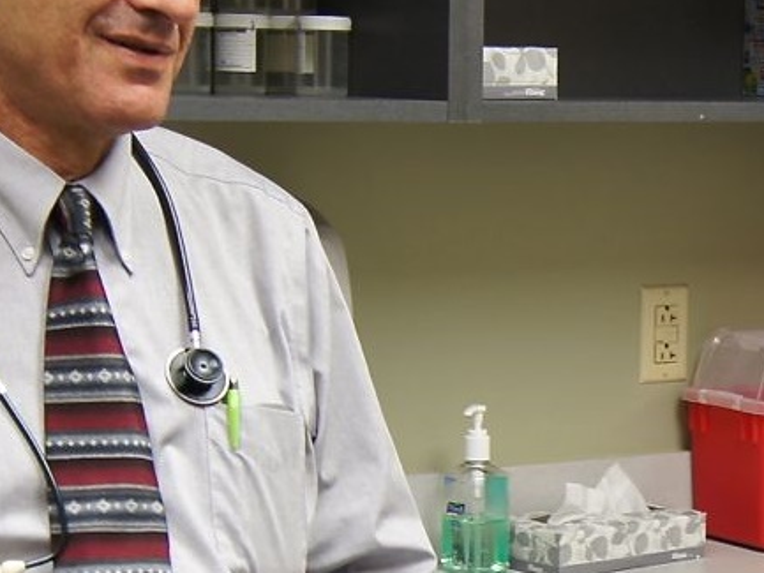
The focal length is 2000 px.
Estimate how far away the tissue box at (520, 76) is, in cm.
237.5
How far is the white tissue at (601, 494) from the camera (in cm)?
264.1
